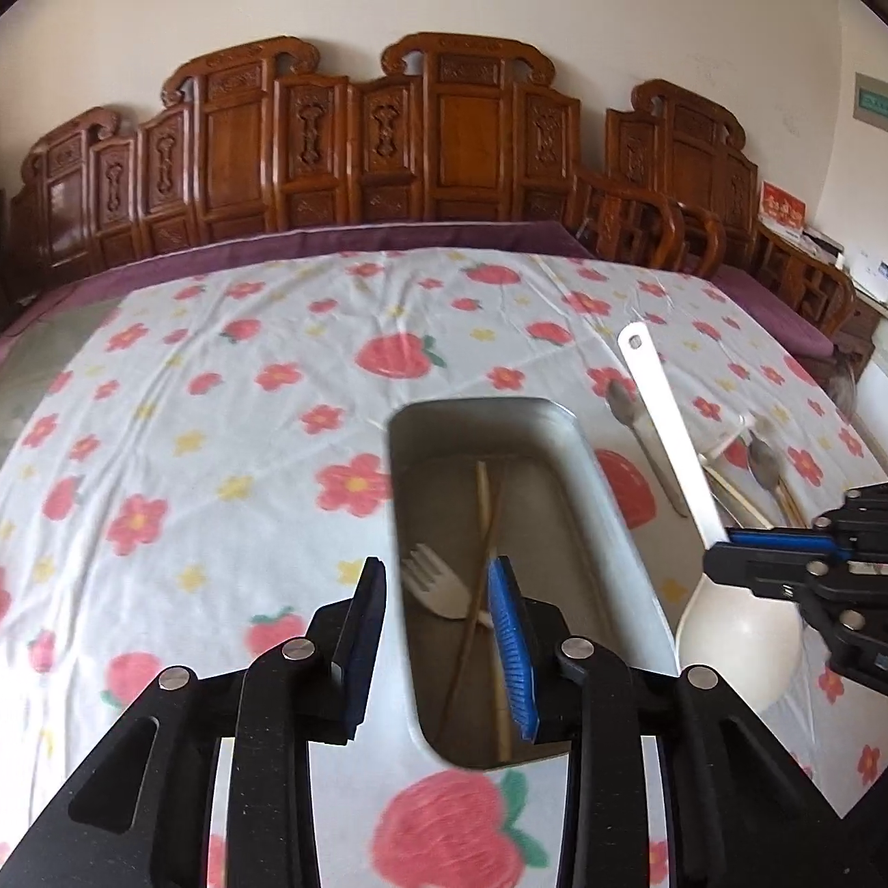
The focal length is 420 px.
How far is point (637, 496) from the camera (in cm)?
28.5
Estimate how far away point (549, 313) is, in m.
0.469
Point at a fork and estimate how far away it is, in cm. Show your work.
Location: (433, 584)
Edge pixels: (419, 601), (452, 569)
Size in pixels = sqrt((452 - 419)**2 + (601 - 569)**2) = 46 px
Actual size ~ 2.5 cm
Distance = focal length * actual size / size in pixels = 420 * 2.5 / 46 = 22.8 cm
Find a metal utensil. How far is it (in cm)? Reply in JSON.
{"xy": [623, 408], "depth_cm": 34.0}
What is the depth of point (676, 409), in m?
0.140
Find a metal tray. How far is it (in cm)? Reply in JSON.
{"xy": [566, 541], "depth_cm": 25.7}
